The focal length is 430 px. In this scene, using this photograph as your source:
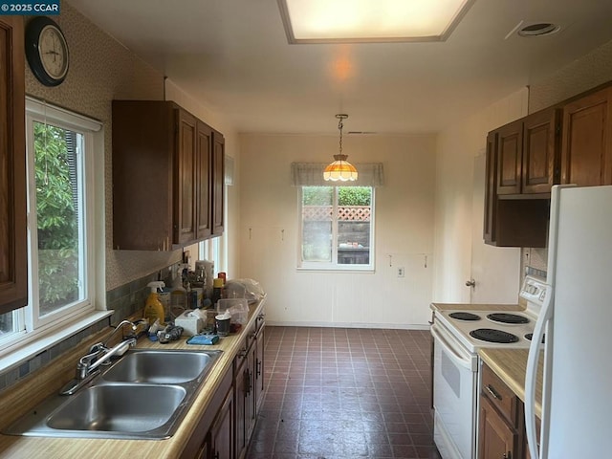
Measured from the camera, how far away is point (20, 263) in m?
1.11

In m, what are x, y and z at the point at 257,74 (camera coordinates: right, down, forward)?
(-0.32, -1.03, 2.87)

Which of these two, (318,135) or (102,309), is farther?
(318,135)

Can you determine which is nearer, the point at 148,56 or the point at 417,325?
the point at 148,56

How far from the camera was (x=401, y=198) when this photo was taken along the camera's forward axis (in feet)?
17.8

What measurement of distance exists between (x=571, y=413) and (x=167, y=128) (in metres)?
2.08

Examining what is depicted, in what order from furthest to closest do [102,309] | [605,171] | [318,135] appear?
[318,135], [102,309], [605,171]

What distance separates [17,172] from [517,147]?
2.46 meters

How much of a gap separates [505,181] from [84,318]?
248 centimetres

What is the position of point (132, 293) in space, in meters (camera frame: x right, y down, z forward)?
(-1.00, 0.37, 2.51)

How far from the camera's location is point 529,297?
2789 mm

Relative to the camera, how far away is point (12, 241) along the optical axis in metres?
1.08

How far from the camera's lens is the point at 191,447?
1.48 meters

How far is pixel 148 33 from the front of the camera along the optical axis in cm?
219

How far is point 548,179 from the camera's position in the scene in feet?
7.23

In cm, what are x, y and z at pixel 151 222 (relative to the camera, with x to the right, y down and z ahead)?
(-81, -4, 229)

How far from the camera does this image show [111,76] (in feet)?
7.47

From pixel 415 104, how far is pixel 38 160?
9.71ft

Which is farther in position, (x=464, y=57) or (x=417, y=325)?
(x=417, y=325)

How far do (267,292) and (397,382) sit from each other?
87.1 inches

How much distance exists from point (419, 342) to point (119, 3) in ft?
14.4

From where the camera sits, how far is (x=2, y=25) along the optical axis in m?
1.04

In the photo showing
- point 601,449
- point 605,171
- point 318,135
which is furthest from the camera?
point 318,135
